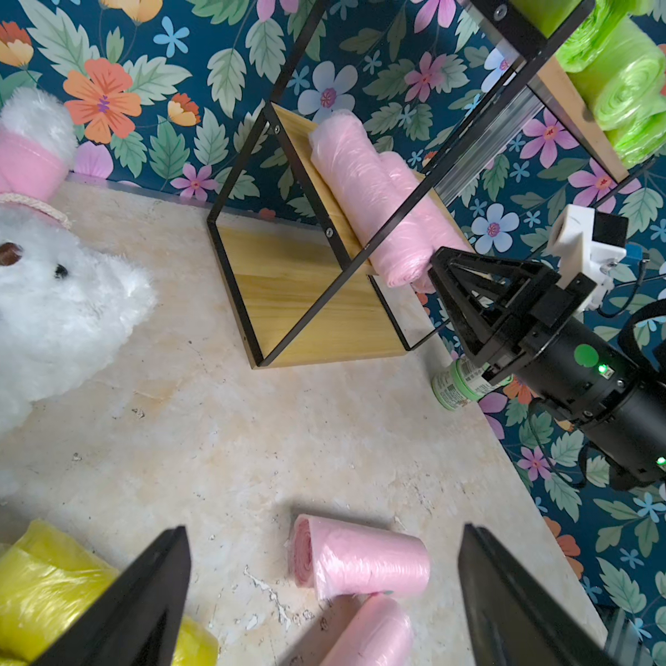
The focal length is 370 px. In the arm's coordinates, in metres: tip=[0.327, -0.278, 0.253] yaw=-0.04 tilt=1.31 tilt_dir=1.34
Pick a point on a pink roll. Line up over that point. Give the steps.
Pink roll: pixel (347, 558)
Where the gripper would land: (114, 656)
Offset right in the image: about 0.150 m
Offset up in the image: about 0.066 m
Image right, in the arm's axes = (cos(yaw), sin(yaw)) = (cos(-0.04), sin(-0.04)) = (0.999, -0.040)
Image up, in the arm's axes = (-sin(yaw), cos(yaw)) = (0.040, 0.999)
Move = offset right * image right + offset up * image up = 0.150 * (0.999, -0.040) + 0.066 * (0.040, 0.999) = (0.152, 0.060) m
New position = tip + move = (0.327, -0.278) + (0.152, 0.060) = (0.479, -0.218) m
Length of the move = sqrt(0.152^2 + 0.060^2) = 0.163 m
Lined up already (within 0.02 m)? 0.163 >= 0.02, so no
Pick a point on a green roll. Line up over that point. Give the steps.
Green roll: pixel (621, 81)
Where the gripper would land: (114, 656)
Offset right in the image: about 0.140 m
Offset up in the image: about 0.259 m
Image right, in the arm's axes = (cos(yaw), sin(yaw)) = (cos(-0.04), sin(-0.04)) = (0.999, -0.040)
Image up, in the arm's axes = (-sin(yaw), cos(yaw)) = (0.040, 0.999)
Move = offset right * image right + offset up * image up = 0.140 * (0.999, -0.040) + 0.259 * (0.040, 0.999) = (0.150, 0.253) m
New position = tip + move = (0.327, -0.278) + (0.150, 0.253) = (0.477, -0.025) m
Length of the move = sqrt(0.150^2 + 0.253^2) = 0.294 m
Lined up already (within 0.02 m)? 0.294 >= 0.02, so no
